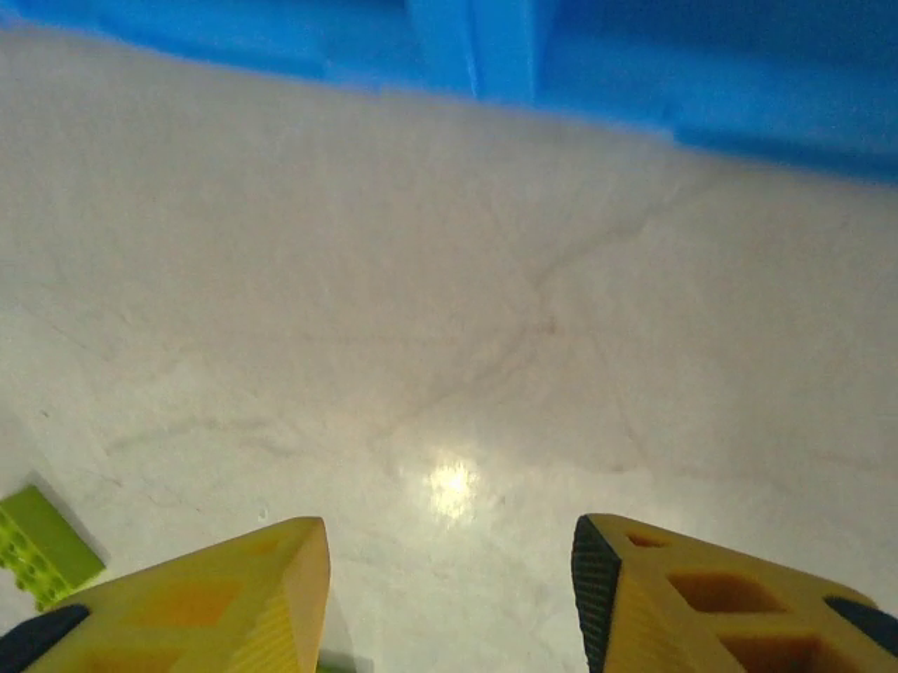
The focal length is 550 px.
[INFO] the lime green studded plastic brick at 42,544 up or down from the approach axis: down
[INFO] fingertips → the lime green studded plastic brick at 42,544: 29.8 centimeters
